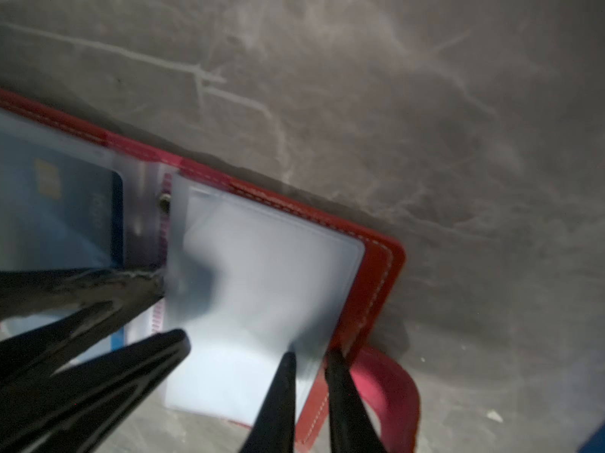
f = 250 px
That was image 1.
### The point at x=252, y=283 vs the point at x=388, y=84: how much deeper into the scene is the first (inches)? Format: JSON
{"estimate_in": 1.0}

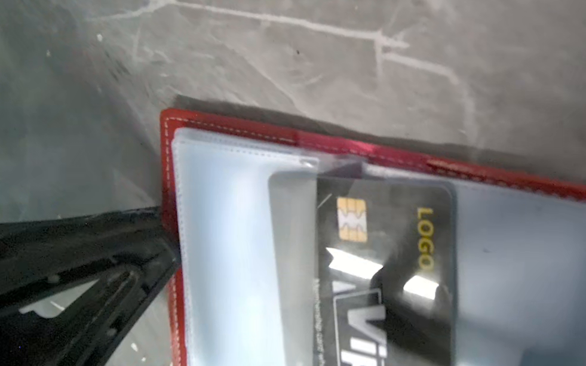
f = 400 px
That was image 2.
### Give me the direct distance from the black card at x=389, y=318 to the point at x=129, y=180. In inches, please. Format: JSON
{"estimate_in": 4.9}

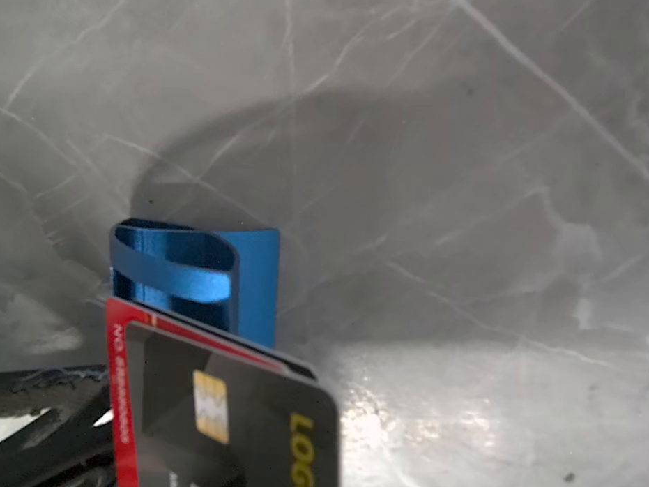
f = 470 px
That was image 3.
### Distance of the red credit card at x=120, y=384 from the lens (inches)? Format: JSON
{"estimate_in": 3.8}

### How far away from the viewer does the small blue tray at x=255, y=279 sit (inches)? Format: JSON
{"estimate_in": 5.0}

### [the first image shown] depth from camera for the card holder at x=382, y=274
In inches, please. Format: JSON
{"estimate_in": 3.3}

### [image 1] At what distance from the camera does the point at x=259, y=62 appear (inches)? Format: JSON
{"estimate_in": 2.7}

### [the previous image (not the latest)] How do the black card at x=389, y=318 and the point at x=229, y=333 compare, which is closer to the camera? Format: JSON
{"estimate": "black card at x=389, y=318"}

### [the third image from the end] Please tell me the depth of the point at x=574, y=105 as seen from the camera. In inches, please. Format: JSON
{"estimate_in": 2.4}

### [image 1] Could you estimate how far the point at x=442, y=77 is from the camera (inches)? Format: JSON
{"estimate_in": 2.5}

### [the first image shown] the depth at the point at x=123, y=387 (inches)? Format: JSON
{"estimate_in": 2.8}

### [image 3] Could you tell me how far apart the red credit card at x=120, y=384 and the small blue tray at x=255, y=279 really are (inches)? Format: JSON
{"estimate_in": 1.7}

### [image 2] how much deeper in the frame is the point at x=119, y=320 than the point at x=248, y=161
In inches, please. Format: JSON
{"estimate_in": 0.9}

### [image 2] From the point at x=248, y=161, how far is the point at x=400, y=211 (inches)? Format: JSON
{"estimate_in": 2.2}

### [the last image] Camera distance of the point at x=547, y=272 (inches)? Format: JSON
{"estimate_in": 5.2}

